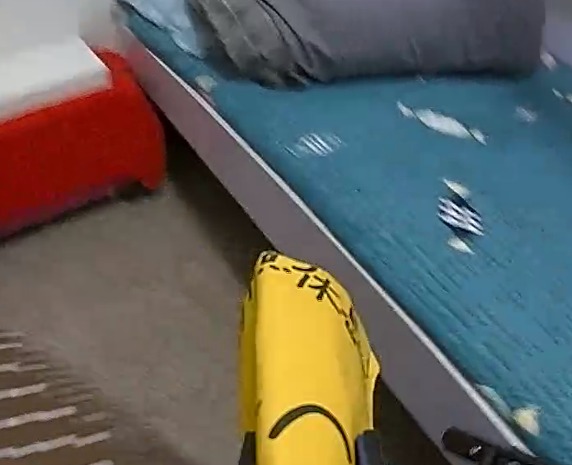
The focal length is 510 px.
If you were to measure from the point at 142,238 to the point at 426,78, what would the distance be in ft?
2.600

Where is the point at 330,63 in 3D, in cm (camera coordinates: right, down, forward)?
(8.2, -33.2, 95.1)

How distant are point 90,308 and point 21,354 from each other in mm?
964

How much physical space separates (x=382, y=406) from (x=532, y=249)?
0.442 m

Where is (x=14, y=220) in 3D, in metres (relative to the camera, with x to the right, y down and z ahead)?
(-0.674, -0.053, 1.137)

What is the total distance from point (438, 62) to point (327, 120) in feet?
1.221

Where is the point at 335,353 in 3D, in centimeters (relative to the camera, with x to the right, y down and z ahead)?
(1.3, 3.1, 12.8)

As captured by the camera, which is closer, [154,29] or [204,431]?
[204,431]

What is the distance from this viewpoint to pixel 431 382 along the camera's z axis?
586mm

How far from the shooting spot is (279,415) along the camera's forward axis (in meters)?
0.106

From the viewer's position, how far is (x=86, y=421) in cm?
16.1

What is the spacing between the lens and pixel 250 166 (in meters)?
0.863

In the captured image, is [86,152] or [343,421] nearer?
[343,421]

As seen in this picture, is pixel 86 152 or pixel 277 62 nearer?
pixel 277 62

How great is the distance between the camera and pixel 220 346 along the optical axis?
3.393 ft

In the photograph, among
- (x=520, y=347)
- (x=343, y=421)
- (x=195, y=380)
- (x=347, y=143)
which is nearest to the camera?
(x=343, y=421)

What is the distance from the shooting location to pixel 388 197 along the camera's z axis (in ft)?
2.442

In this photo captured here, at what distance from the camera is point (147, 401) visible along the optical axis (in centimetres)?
92.3

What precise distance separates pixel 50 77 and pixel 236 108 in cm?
51.3

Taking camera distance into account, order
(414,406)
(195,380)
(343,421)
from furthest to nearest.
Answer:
(195,380)
(414,406)
(343,421)

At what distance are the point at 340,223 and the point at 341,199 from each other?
43 millimetres

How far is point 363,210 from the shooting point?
2.343 feet

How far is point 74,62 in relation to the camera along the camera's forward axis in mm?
1138
